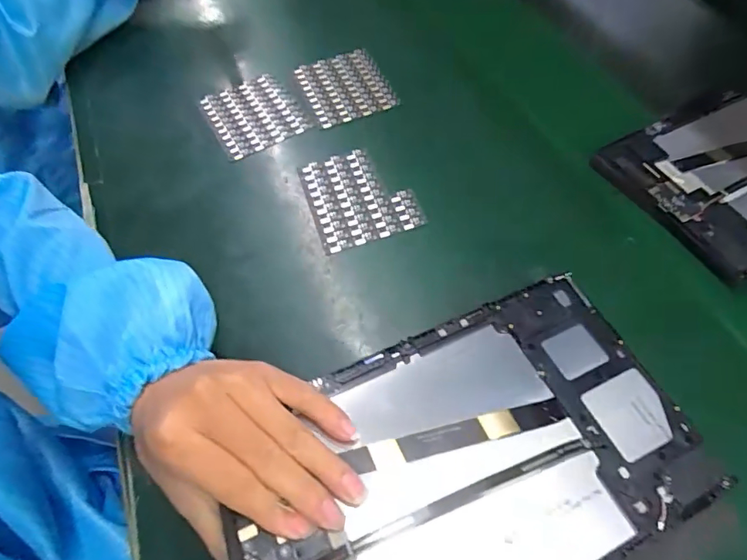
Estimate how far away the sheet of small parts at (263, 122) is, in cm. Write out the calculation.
Endpoints: (214, 132), (295, 98)
True size ~ 8.3 cm
Size in the image = sqrt((295 - 214)**2 + (132 - 98)**2) = 88 px
Focal length ~ 500 px
Depth = focal length * true size / size in the image = 500 * 8.3 / 88 = 47.2 cm
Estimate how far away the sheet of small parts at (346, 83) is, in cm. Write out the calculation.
Endpoints: (307, 100), (384, 77)
True size ~ 7.9 cm
Size in the image = sqrt((384 - 307)**2 + (100 - 77)**2) = 80 px
Depth = focal length * true size / size in the image = 500 * 7.9 / 80 = 49.4 cm
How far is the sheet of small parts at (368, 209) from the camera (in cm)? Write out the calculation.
Endpoints: (314, 224), (414, 193)
True size ~ 8.7 cm
Size in the image = sqrt((414 - 314)**2 + (224 - 193)**2) = 105 px
Depth = focal length * true size / size in the image = 500 * 8.7 / 105 = 41.4 cm
